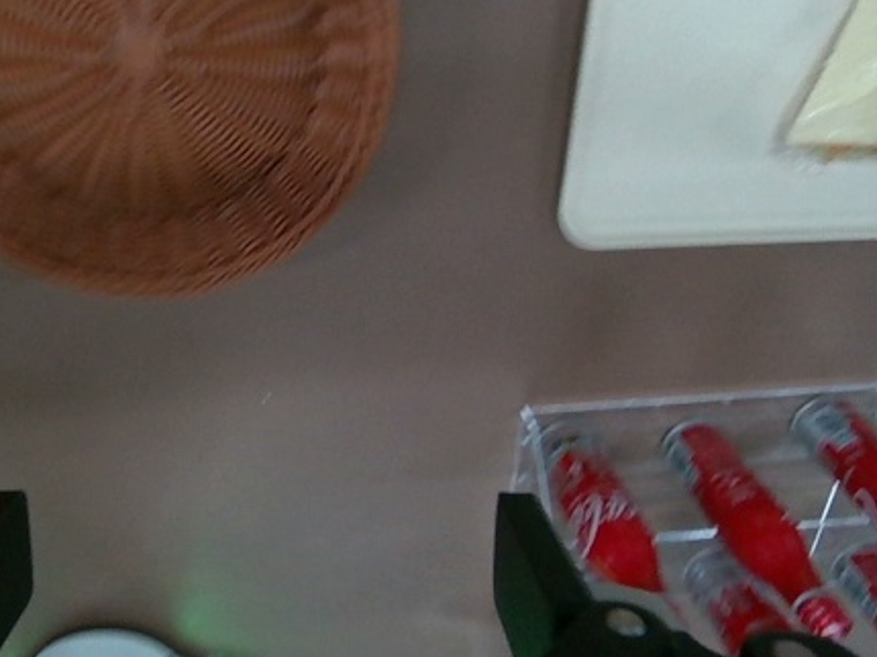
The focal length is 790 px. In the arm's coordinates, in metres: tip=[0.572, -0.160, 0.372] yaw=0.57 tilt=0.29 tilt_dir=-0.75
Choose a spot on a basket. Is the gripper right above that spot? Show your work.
Basket: at (121, 19)
Spot straight below the gripper: (261, 88)
Error right in the picture ≈ -0.080 m
Error up in the picture ≈ 0.043 m
Picture right, in the arm's axes = (cos(yaw), sin(yaw)) = (cos(0.57), sin(0.57)) = (0.842, 0.540)
Picture up, in the arm's axes = (-sin(yaw), cos(yaw)) = (-0.540, 0.842)
Move = error right × picture right + error up × picture up = -0.080 × (0.842, 0.540) + 0.043 × (-0.540, 0.842) = (-0.091, -0.007) m
Goal = tip + move = (0.572, -0.160) + (-0.091, -0.007) = (0.481, -0.167) m
Distance to move = √((-0.091)² + (-0.007)²) = 0.091 m
Lined up (within 0.02 m)? 0.091 ≥ 0.02, so no
